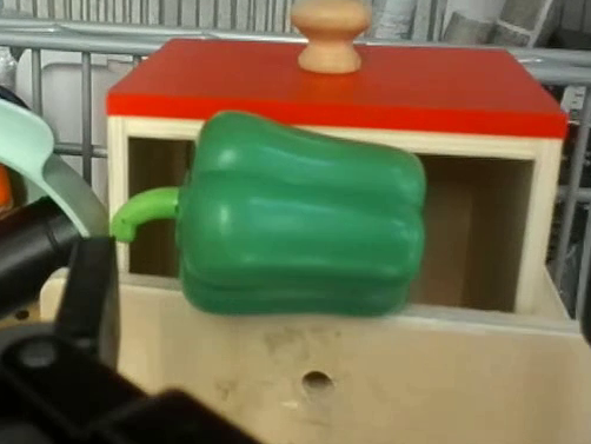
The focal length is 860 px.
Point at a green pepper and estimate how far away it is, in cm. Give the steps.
Pixel: (293, 206)
Endpoints: (142, 192), (420, 258)
Span in pixels = √((420 − 142)² + (258 − 192)²) = 286 px
Physical span ≈ 6.7 cm
Depth = focal length × physical span ÷ span in pixels = 860 × 6.7 ÷ 286 = 20.1 cm
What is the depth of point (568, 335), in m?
0.206
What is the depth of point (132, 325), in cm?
22.7
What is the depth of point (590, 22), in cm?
83.5
